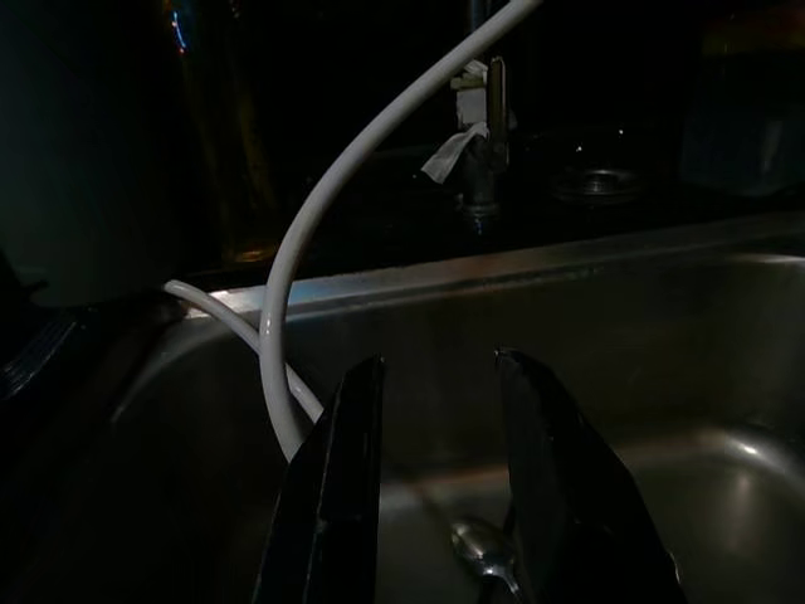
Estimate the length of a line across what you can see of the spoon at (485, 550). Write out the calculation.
Real span ≈ 6.1 cm
Endpoints: (456, 521), (516, 580)
Span in the image = √((516 − 456)² + (580 − 521)²) = 84 px
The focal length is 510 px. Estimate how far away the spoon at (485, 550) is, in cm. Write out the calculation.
Depth = focal length × real span / span in the image = 510 × 6.1 / 84 = 37.0 cm
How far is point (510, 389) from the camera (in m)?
0.10
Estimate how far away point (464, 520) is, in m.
0.41
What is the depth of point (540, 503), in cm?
7.6
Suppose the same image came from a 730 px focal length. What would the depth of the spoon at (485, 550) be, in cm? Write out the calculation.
Depth = focal length × real span / span in the image = 730 × 6.1 / 84 = 53.0 cm
